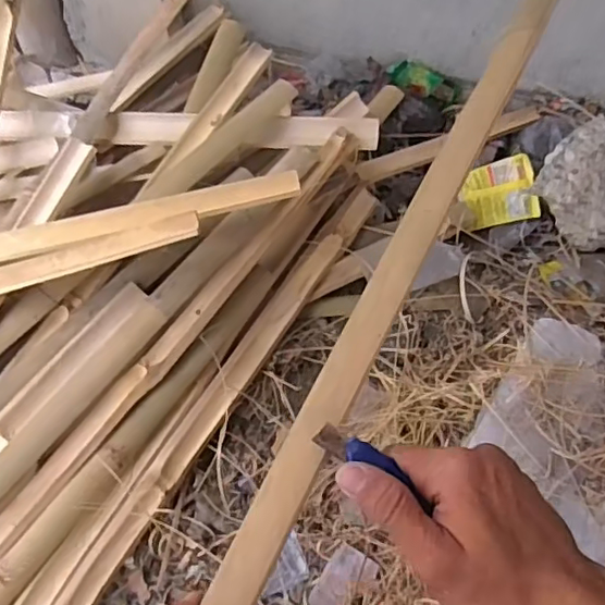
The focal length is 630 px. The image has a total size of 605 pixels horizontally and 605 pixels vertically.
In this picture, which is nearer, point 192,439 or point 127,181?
point 192,439

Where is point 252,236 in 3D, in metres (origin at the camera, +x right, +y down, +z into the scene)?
(-0.060, -0.073, 0.811)

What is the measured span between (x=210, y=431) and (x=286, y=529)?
49.9cm

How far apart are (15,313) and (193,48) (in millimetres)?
527

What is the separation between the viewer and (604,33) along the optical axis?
97.2 cm

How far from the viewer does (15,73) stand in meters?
1.122

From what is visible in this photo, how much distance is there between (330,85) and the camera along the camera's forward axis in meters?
1.136

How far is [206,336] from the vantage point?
2.575 feet

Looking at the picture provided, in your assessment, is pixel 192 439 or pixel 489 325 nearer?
pixel 192 439

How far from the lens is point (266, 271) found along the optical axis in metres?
0.852

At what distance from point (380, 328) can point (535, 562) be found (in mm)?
149

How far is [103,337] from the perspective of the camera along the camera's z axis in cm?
76.5

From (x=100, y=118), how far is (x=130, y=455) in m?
0.463

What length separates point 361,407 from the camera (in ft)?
2.657

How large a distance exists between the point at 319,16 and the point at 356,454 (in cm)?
91.7

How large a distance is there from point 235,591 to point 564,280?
0.817 metres

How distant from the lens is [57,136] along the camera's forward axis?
3.007ft

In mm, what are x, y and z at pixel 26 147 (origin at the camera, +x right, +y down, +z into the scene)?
(-369, -196, 914)

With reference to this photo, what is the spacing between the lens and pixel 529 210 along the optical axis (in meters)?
1.000

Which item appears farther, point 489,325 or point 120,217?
point 489,325

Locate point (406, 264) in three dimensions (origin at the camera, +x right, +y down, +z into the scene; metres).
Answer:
(0.063, -0.019, 0.379)
